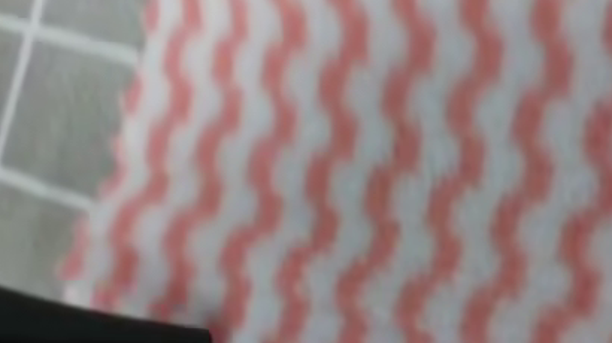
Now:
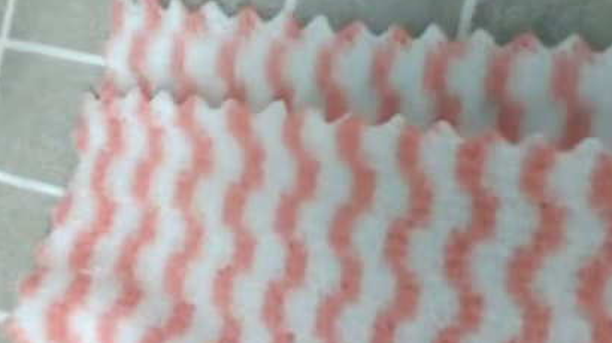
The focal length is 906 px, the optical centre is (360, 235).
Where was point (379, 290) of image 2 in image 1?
[505, 171]
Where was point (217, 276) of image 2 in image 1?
[311, 164]
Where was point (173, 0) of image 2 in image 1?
out of view
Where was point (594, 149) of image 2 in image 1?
out of view
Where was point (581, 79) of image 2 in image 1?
out of view
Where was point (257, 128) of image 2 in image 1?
out of view
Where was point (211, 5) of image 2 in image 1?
out of view
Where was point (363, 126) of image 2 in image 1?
out of view
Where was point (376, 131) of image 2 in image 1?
out of view
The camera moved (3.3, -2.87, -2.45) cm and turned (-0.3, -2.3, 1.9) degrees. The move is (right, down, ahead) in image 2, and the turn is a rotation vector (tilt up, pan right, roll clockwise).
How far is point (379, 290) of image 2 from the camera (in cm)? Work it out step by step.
Same point in image 1: (505, 171)
Lens distortion: small
With the camera's turn undone = (505, 171) rotated by (0.3, 2.3, -1.9) degrees = (540, 160)
Disparity in x = 540 - 379 = 161 px
Pixels from centre = 540 - 360 = 180 px
Depth = (focal length × move right - pixels from centre × move ahead) / disparity = (906 × 3.3 - 180 × (-2.45)) / 161 = (2989.8 - (-441)) / 161 = 3430.8 / 161 = 21.3 cm
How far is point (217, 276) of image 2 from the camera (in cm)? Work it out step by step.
Same point in image 1: (311, 164)
Lens distortion: small
With the camera's turn undone = (311, 164) rotated by (0.3, 2.3, -1.9) degrees = (345, 160)
Disparity in x = 345 - 217 = 128 px
Pixels from centre = 345 - 360 = -15 px
Depth = (focal length × move right - pixels from centre × move ahead) / disparity = (906 × 3.3 - (-15) × (-2.45)) / 128 = (2989.8 - 36.75) / 128 = 2953.05 / 128 = 23.1 cm
